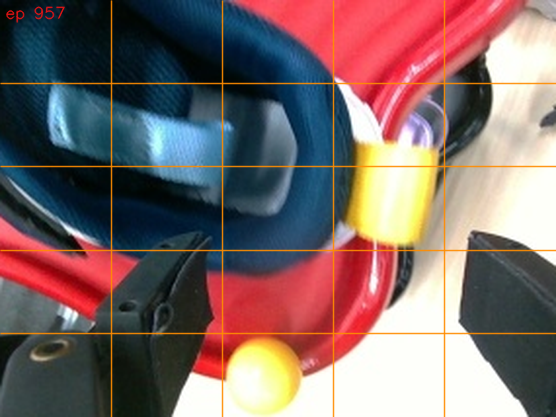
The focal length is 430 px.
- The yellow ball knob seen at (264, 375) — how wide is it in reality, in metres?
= 0.030
